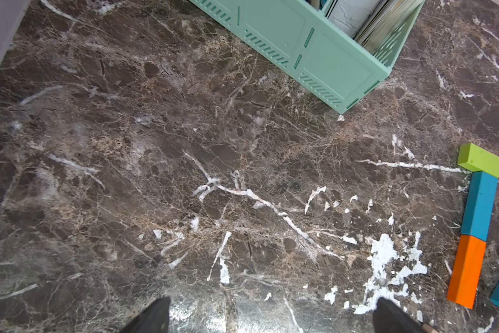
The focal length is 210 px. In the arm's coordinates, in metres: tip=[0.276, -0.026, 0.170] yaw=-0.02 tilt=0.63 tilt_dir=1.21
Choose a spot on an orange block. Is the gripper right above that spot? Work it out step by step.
Orange block: pixel (470, 249)
Where the gripper would land: (239, 253)
Offset right in the image ≈ 0.313 m
Offset up in the image ≈ -0.003 m
Image right, in the arm's axes = (cos(yaw), sin(yaw)) = (cos(-0.02), sin(-0.02)) = (1.000, -0.020)
Image up, in the arm's axes = (-sin(yaw), cos(yaw)) = (0.020, 1.000)
Move = offset right × image right + offset up × image up = 0.313 × (1.000, -0.020) + (-0.003) × (0.020, 1.000) = (0.313, -0.009) m
Goal = tip + move = (0.276, -0.026) + (0.313, -0.009) = (0.589, -0.035) m
Distance to move = √(0.313² + (-0.009)²) = 0.313 m
Lined up (within 0.02 m)? 0.313 ≥ 0.02, so no
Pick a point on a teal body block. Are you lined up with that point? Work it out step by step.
Teal body block: pixel (483, 184)
Where the gripper would land: (239, 253)
Offset right in the image ≈ 0.343 m
Offset up in the image ≈ 0.082 m
Image right, in the arm's axes = (cos(yaw), sin(yaw)) = (cos(-0.02), sin(-0.02)) = (1.000, -0.020)
Image up, in the arm's axes = (-sin(yaw), cos(yaw)) = (0.020, 1.000)
Move = offset right × image right + offset up × image up = 0.343 × (1.000, -0.020) + 0.082 × (0.020, 1.000) = (0.345, 0.075) m
Goal = tip + move = (0.276, -0.026) + (0.345, 0.075) = (0.621, 0.049) m
Distance to move = √(0.345² + 0.075²) = 0.353 m
Lined up (within 0.02 m)? 0.353 ≥ 0.02, so no
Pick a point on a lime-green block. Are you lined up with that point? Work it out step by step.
Lime-green block: pixel (475, 159)
Where the gripper would land: (239, 253)
Offset right in the image ≈ 0.331 m
Offset up in the image ≈ 0.116 m
Image right, in the arm's axes = (cos(yaw), sin(yaw)) = (cos(-0.02), sin(-0.02)) = (1.000, -0.020)
Image up, in the arm's axes = (-sin(yaw), cos(yaw)) = (0.020, 1.000)
Move = offset right × image right + offset up × image up = 0.331 × (1.000, -0.020) + 0.116 × (0.020, 1.000) = (0.333, 0.109) m
Goal = tip + move = (0.276, -0.026) + (0.333, 0.109) = (0.609, 0.083) m
Distance to move = √(0.333² + 0.109²) = 0.350 m
Lined up (within 0.02 m)? 0.350 ≥ 0.02, so no
